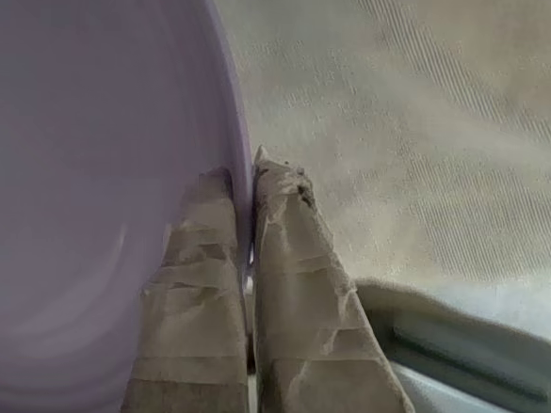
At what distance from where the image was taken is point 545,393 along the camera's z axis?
1.556 feet

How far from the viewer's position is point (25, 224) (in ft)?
0.65

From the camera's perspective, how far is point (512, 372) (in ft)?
1.59

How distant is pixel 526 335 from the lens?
677mm

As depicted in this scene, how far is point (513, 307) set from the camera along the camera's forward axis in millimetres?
675

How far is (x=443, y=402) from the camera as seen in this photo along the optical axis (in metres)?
0.45

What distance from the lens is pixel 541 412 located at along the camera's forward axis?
0.46m

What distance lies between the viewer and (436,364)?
46.6 cm
